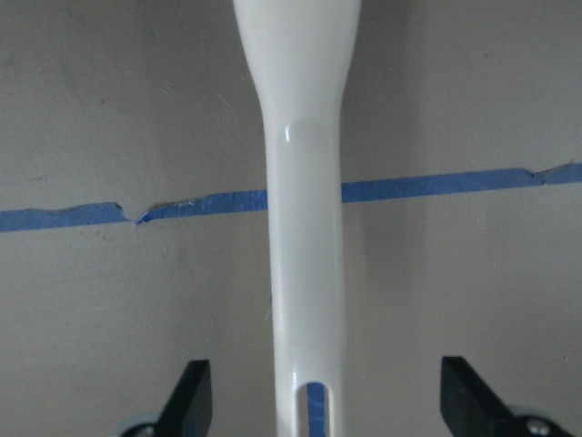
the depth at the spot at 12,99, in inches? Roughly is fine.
7
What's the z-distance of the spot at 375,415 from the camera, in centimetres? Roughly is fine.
25
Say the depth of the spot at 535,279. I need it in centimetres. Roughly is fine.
22
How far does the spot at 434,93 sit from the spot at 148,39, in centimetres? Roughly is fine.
12
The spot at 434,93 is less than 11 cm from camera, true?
No.
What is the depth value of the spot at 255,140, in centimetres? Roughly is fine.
18
